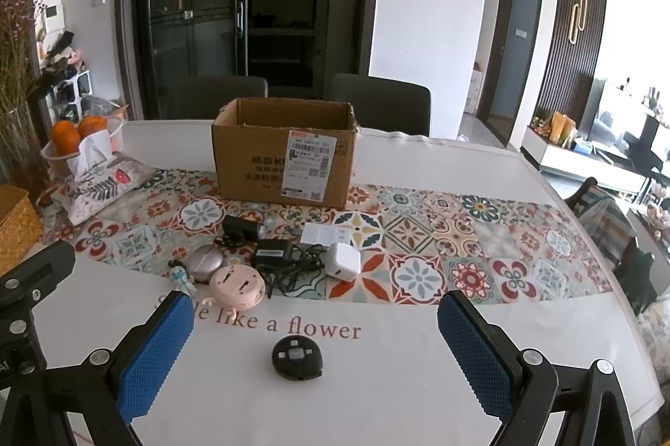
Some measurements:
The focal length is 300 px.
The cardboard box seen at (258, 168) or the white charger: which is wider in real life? The cardboard box
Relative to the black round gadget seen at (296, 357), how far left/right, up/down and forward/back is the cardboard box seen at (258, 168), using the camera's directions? Left: 7.6 centimeters, up: 22.9 centimeters, forward: 20.5 centimeters
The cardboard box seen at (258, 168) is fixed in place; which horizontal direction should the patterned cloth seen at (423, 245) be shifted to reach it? Left
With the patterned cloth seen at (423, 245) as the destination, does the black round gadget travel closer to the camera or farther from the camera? Farther
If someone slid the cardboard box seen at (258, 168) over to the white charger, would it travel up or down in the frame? Down
